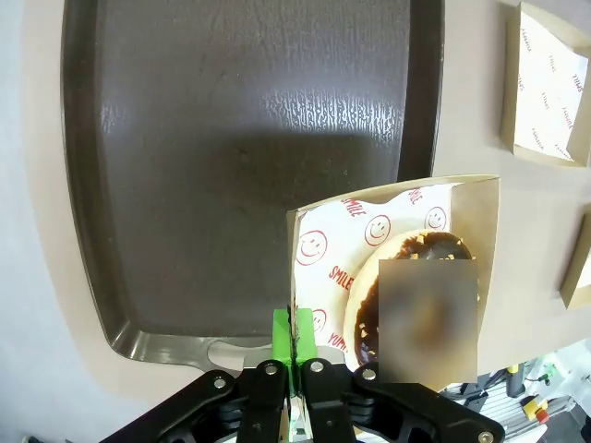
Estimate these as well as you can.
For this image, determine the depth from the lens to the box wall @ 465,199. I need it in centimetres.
16.4 cm

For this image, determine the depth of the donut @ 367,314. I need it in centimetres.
14.5 cm

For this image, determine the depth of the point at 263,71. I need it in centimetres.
22.8 cm

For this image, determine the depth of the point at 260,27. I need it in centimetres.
21.5 cm

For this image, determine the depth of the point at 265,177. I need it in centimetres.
25.9 cm

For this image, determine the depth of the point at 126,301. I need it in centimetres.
29.3 cm

